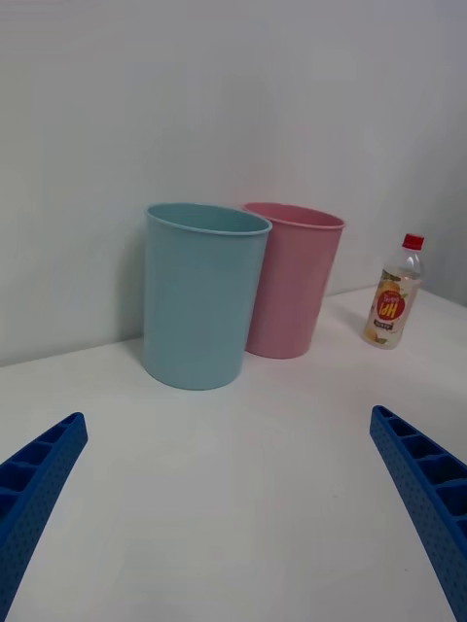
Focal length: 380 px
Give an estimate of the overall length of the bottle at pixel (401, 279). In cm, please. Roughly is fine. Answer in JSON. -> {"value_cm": 20}
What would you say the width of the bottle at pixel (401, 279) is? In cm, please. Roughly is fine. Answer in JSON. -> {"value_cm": 6}
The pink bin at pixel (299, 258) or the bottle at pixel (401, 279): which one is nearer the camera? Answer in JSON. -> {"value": "pink bin"}
